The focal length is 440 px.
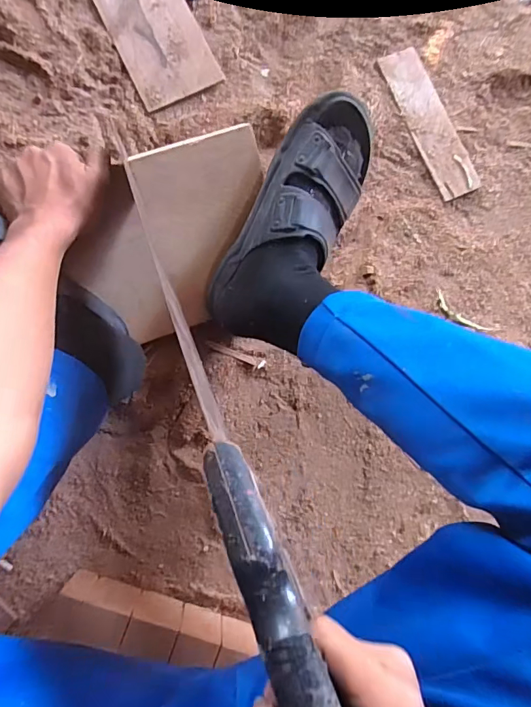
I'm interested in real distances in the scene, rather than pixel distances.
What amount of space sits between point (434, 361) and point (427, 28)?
61.7 centimetres

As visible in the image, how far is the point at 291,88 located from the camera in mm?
612

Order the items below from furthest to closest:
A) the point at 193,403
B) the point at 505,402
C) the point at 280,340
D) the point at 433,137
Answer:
the point at 433,137 → the point at 193,403 → the point at 280,340 → the point at 505,402

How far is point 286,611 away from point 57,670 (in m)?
0.20

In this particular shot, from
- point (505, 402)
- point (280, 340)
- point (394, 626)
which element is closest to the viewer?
point (505, 402)

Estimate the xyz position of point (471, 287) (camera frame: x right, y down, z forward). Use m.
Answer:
(0.287, -0.092, 0.610)

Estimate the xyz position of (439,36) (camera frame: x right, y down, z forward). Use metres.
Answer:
(0.262, -0.479, 0.661)

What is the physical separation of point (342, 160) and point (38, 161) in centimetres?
29.4

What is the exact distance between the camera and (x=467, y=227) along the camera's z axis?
2.042ft

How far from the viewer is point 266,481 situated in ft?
1.77

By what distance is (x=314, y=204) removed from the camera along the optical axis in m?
0.44

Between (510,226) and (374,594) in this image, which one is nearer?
(374,594)

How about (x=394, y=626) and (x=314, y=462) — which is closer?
(x=394, y=626)

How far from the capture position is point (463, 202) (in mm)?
625

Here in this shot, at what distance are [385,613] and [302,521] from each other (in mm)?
193

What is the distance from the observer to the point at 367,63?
64.0 cm

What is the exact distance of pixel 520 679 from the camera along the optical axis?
0.26 meters

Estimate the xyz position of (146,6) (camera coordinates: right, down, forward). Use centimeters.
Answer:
(-16.1, -47.1, 59.6)

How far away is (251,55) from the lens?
2.038 feet

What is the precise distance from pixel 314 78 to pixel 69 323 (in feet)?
1.59

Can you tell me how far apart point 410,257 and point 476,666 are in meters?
0.47

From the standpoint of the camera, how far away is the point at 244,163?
1.562 feet
